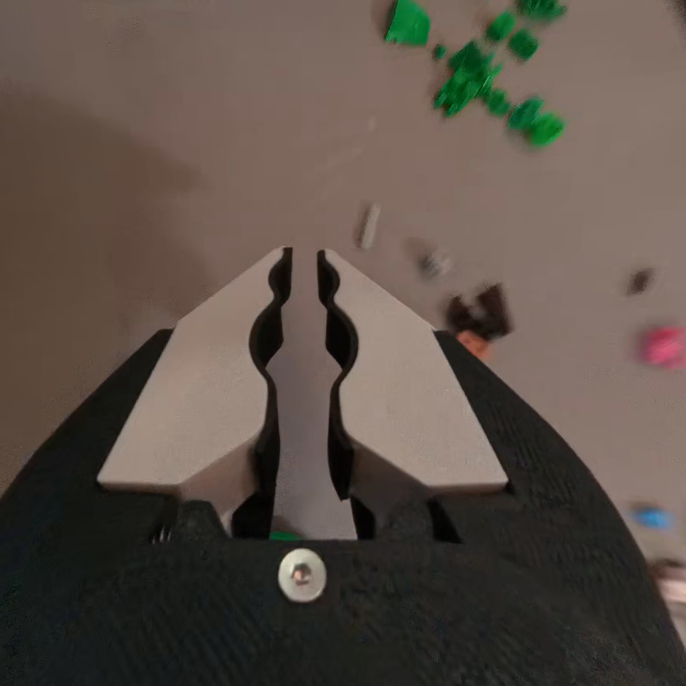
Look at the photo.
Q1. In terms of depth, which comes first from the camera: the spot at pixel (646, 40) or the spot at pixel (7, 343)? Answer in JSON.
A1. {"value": "spot at pixel (7, 343)"}

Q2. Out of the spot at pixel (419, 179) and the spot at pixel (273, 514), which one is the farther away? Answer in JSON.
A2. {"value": "spot at pixel (419, 179)"}

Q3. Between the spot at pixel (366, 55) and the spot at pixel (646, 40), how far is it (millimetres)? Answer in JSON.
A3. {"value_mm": 212}

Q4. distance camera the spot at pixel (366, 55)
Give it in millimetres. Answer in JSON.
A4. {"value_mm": 207}

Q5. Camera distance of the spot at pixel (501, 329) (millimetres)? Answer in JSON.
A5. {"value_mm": 217}

